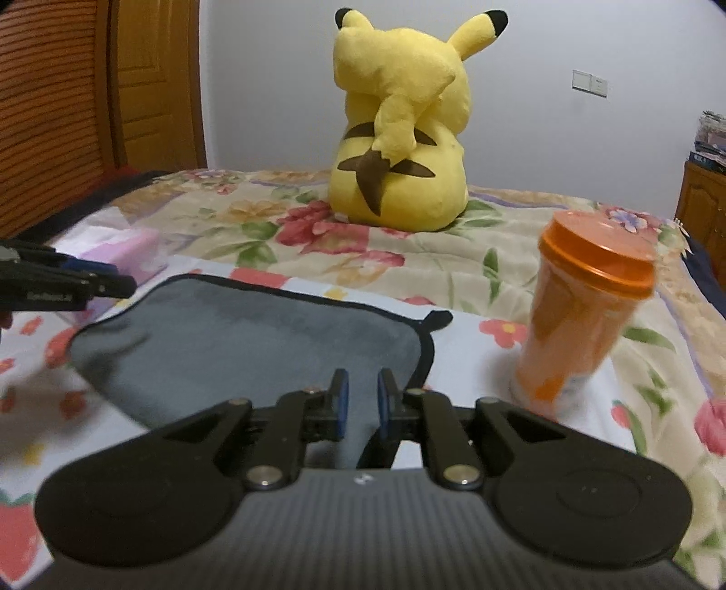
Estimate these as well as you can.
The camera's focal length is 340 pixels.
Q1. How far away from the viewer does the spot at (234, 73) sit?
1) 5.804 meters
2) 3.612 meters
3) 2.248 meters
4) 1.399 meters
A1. 4)

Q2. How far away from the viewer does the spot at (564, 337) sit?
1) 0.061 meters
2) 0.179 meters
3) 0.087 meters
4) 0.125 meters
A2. 2)

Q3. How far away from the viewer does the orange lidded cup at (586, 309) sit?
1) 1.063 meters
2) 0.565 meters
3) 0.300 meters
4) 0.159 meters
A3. 4)

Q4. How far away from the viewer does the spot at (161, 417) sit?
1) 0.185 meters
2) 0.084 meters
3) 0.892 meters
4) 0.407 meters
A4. 1)

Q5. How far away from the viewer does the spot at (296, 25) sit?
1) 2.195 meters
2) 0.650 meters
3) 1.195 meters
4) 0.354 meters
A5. 3)

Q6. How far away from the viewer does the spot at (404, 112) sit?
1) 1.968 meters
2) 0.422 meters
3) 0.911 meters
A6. 2)

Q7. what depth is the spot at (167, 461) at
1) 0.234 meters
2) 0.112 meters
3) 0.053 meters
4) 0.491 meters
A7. 3)

